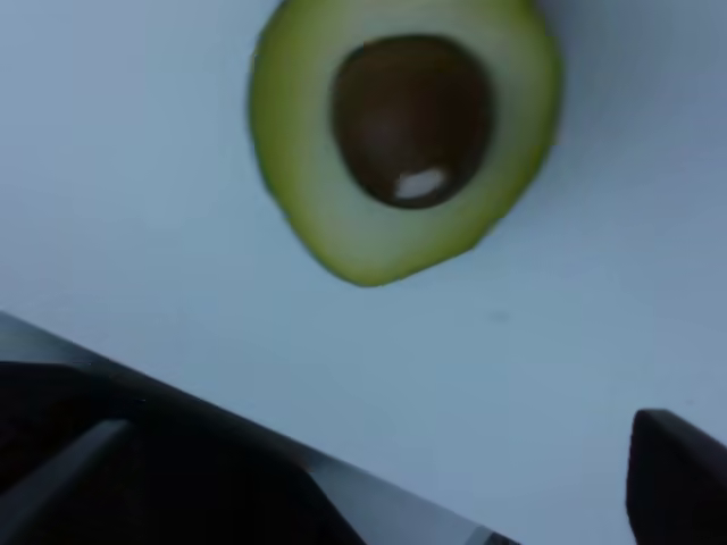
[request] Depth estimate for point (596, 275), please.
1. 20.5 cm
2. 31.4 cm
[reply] 1
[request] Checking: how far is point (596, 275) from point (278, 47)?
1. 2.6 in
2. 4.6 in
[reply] 2
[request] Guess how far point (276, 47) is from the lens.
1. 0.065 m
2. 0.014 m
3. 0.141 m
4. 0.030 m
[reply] 3
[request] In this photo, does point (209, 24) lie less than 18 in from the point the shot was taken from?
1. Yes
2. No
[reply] 1
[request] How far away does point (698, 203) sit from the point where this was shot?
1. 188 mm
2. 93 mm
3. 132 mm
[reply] 1
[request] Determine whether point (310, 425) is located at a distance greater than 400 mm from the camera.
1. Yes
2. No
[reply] 2
